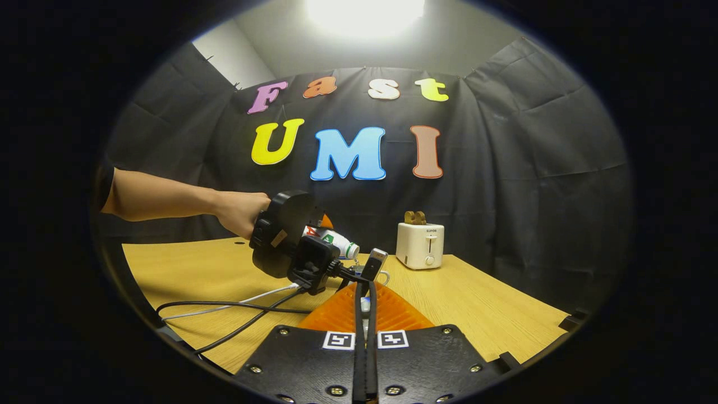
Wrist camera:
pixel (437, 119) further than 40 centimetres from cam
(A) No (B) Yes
B
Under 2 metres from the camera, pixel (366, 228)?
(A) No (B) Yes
B
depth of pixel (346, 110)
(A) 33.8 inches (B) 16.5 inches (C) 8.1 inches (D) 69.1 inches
A
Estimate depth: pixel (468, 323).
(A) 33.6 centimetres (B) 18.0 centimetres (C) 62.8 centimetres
B
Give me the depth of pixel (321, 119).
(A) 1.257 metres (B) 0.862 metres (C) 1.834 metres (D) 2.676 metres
B
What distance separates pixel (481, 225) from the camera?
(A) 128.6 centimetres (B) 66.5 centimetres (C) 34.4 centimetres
B
